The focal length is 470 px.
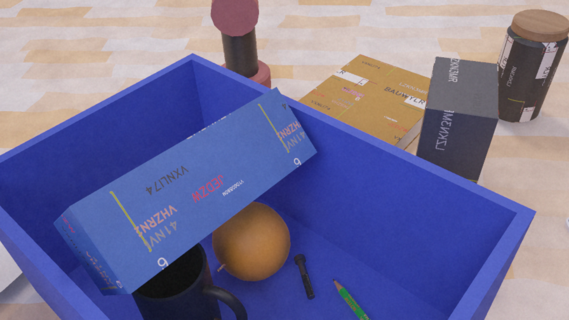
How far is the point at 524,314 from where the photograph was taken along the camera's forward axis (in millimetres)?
463

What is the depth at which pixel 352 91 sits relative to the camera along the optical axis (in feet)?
2.301

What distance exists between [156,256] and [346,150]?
0.193 m

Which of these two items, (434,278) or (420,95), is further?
(420,95)

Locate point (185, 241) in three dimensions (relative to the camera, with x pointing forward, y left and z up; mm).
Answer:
(342, 73, -60)

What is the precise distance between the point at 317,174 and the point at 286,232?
0.219 ft

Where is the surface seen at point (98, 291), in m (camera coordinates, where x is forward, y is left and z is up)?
(0.499, 0.198, -0.139)

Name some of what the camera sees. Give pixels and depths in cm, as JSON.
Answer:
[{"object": "box", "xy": [183, 194], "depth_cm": 35.1}, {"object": "jar", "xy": [529, 62], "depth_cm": 61.4}, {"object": "bolt", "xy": [304, 275], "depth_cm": 49.2}]

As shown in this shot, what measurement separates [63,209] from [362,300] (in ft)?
1.041

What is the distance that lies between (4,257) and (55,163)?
0.173 m

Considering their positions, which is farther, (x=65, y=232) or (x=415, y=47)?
(x=415, y=47)

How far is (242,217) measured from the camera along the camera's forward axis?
0.460 metres

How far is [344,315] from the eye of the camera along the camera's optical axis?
1.532 feet

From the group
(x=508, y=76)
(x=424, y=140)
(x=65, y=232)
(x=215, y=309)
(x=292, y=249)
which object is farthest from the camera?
(x=508, y=76)

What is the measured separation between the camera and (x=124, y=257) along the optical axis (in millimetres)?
317

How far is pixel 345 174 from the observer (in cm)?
44.9

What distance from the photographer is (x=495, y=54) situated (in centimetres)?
82.7

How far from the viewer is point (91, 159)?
1.558ft
